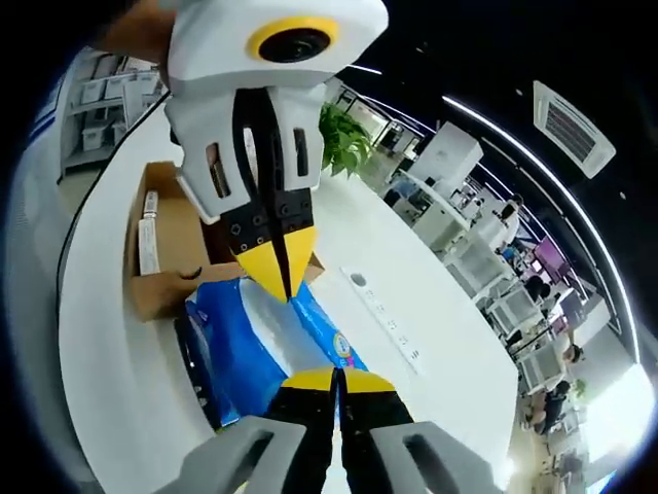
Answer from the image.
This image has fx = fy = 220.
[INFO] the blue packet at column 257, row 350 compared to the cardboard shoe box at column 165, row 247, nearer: The blue packet
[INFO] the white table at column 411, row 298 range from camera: 56.2 cm
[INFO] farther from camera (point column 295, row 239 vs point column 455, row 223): Point column 455, row 223
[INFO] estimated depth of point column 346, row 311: 40.8 cm
